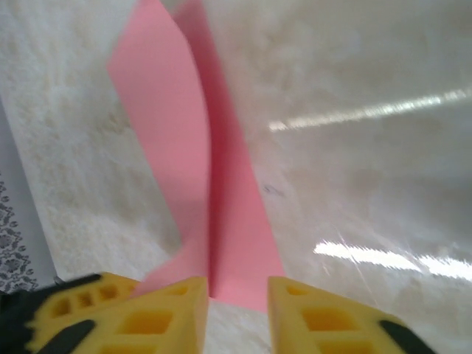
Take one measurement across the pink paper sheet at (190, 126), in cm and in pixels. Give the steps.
True size ≈ 19.0 cm
Edges: (177, 15), (210, 295)
Size in the image = √((210 − 177)² + (295 − 15)²) = 282 px
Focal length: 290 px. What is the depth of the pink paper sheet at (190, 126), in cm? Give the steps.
Depth = focal length × true size ÷ size in the image = 290 × 19.0 ÷ 282 = 19.5 cm
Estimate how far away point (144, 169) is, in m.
0.24
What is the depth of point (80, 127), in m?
0.32
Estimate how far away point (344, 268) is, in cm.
13.3
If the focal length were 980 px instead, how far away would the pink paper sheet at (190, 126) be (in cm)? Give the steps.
Depth = focal length × true size ÷ size in the image = 980 × 19.0 ÷ 282 = 66.0 cm
